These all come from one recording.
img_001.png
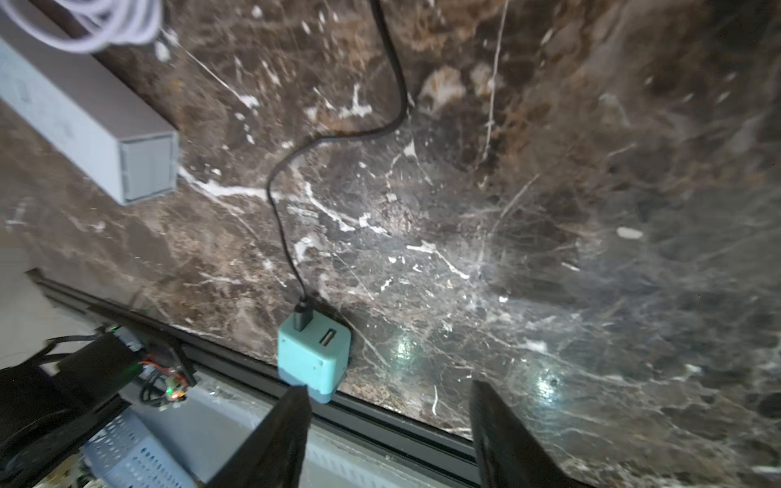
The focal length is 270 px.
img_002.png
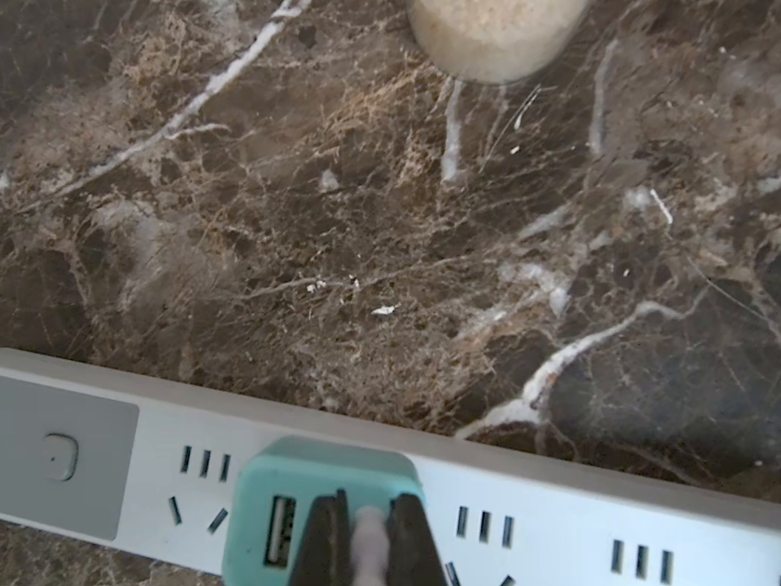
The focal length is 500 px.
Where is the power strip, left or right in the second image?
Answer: right
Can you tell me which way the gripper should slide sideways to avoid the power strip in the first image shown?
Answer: right
